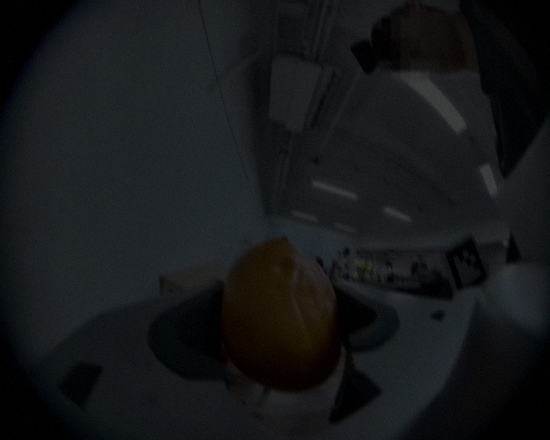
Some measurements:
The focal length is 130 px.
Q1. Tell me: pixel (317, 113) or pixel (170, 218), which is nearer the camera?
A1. pixel (170, 218)

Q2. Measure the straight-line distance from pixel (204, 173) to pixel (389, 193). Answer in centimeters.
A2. 456.3 cm

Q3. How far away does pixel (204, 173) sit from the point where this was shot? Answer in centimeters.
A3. 91.5 cm

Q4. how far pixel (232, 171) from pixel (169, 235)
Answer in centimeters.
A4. 99.7 cm

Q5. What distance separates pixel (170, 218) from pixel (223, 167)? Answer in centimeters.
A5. 72.0 cm

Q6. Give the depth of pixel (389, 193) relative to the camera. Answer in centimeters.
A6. 311.7 cm

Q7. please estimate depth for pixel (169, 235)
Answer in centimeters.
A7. 71.7 cm

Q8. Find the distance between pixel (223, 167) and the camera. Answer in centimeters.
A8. 117.6 cm

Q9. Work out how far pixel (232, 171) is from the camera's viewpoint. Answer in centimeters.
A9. 142.6 cm

